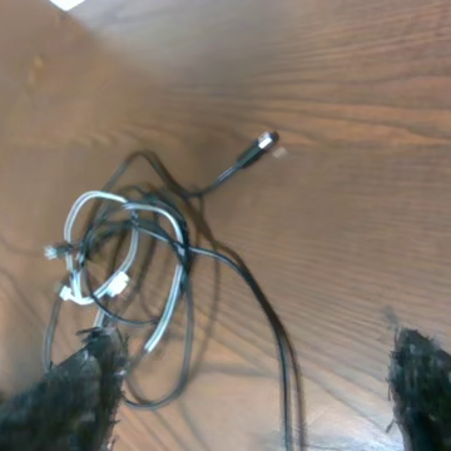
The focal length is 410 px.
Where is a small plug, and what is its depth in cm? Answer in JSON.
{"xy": [263, 144], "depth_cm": 35.7}
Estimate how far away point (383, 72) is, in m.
0.306
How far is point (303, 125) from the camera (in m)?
0.341
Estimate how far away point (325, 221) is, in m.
0.298
